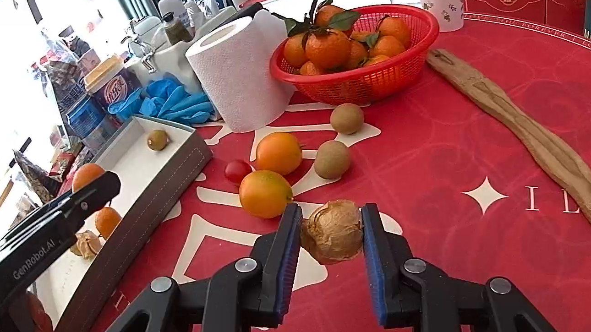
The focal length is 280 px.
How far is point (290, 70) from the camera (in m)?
0.283
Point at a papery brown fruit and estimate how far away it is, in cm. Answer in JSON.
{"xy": [332, 232], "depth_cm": 10.0}
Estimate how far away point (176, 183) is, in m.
0.233
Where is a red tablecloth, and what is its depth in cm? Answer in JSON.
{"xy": [566, 105], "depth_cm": 17.9}
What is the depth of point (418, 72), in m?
0.244
